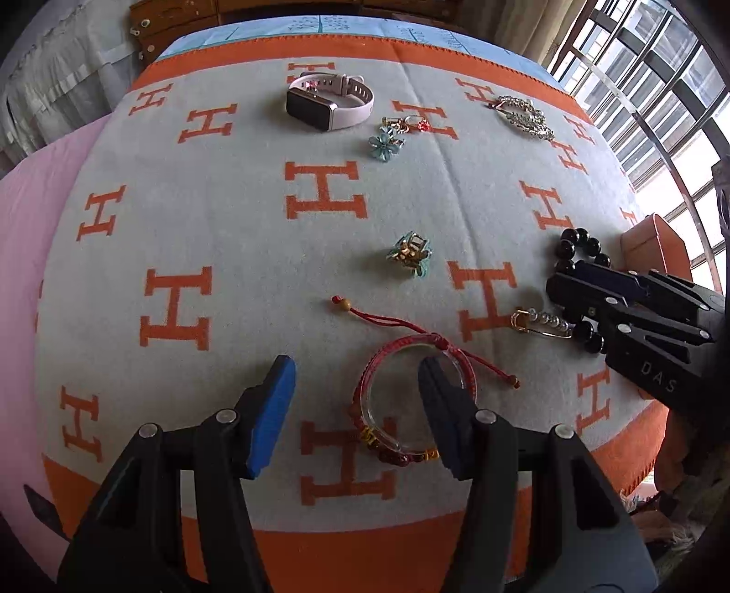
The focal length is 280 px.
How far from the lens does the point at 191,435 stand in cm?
6.8

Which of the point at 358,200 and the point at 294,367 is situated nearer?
the point at 294,367

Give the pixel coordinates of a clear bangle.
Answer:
[388, 411]

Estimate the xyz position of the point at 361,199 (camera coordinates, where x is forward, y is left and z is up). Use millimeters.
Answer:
(161, -2, 51)

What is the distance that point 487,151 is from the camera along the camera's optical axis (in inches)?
7.55

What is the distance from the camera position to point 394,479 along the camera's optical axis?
0.373 ft

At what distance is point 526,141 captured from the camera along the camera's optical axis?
0.685 feet

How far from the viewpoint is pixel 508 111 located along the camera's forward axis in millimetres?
224

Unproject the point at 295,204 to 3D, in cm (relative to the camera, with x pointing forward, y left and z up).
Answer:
(15.5, 3.6, 4.7)

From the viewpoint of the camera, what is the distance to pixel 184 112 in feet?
0.579

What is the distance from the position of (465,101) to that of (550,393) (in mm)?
259

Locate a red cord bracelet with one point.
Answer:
(411,392)

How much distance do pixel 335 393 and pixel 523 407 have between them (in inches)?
4.27

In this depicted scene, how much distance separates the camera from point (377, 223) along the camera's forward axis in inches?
6.16

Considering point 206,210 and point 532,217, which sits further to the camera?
point 532,217

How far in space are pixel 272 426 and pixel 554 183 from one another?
0.273m

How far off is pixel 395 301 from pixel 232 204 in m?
0.111

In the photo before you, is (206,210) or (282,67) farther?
(282,67)

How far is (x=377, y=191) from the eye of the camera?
0.537ft
